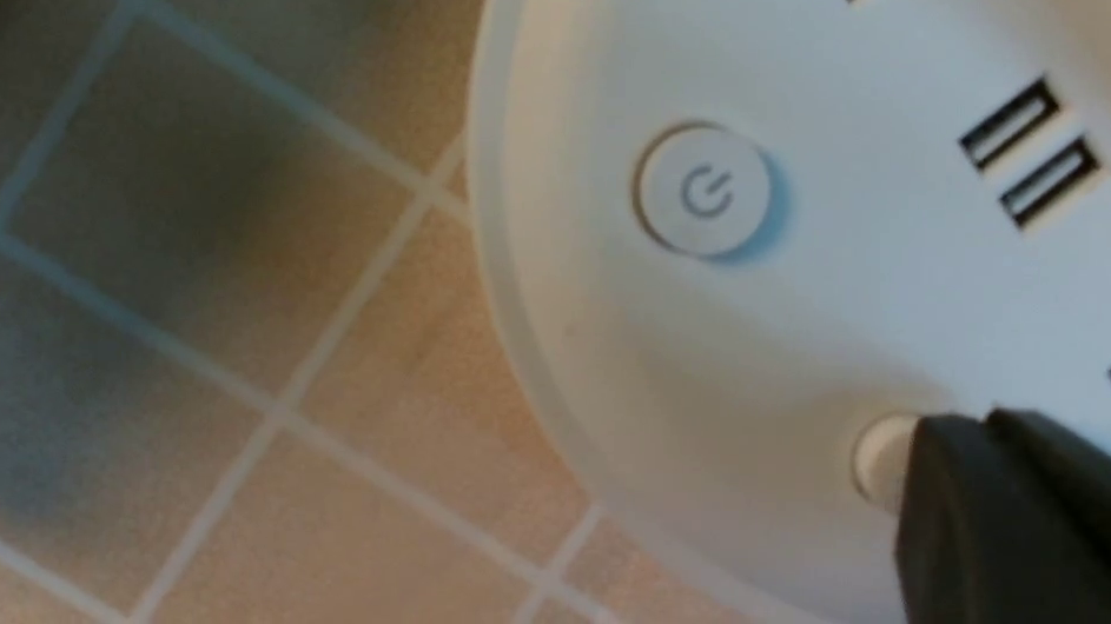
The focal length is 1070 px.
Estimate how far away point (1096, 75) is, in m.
0.122
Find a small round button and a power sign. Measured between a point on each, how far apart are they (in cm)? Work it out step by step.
Small round button: pixel (880, 458), depth ~ 12.6 cm
Power sign: pixel (703, 188), depth ~ 11.9 cm
Difference across the image ~ 3.8 cm
Depth difference = 12.6 - 11.9 = 0.7 cm
Total distance = sqrt(difference across the image**2 + depth difference**2) = sqrt(3.8**2 + 0.7**2) = 3.9 cm
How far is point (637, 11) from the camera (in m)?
0.118
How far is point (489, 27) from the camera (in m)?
0.121
